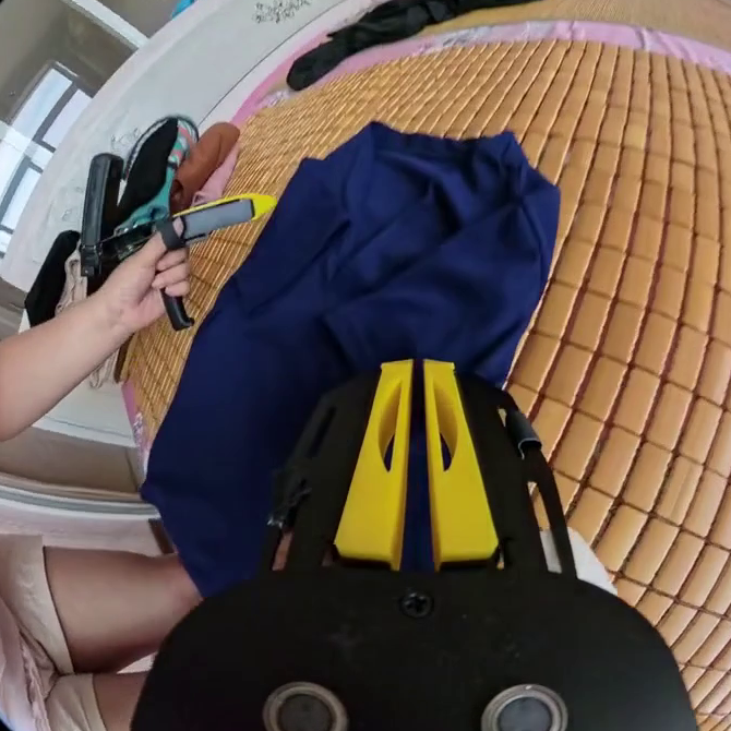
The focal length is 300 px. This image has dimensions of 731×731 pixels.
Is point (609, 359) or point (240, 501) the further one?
point (240, 501)

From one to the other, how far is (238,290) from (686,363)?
489mm

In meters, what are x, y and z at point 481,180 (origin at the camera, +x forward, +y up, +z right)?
(0.242, 0.176, 0.103)

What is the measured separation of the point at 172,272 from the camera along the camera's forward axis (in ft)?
0.99

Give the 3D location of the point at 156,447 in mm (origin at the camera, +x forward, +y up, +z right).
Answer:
(452, -136, -360)

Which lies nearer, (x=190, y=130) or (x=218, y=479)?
(x=218, y=479)

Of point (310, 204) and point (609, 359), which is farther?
point (310, 204)

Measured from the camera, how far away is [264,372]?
0.34m

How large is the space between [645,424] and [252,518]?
0.36 metres

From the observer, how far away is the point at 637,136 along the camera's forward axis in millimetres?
168

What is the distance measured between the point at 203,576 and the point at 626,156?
689 mm

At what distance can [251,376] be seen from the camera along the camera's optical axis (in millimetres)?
351

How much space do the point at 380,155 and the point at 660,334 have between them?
14.37 inches

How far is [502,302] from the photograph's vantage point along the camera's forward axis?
0.20m

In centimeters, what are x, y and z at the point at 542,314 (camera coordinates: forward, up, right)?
(19.8, 3.8, 13.0)

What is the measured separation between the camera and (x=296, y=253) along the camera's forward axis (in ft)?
1.16

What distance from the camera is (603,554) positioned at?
130 millimetres

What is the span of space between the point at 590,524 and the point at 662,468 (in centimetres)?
6.0

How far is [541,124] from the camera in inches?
9.11

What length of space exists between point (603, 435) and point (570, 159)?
0.25 metres

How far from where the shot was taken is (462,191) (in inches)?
10.03

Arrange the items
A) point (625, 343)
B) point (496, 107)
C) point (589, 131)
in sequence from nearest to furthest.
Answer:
point (625, 343), point (589, 131), point (496, 107)

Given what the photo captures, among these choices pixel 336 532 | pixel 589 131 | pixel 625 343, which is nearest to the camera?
pixel 336 532
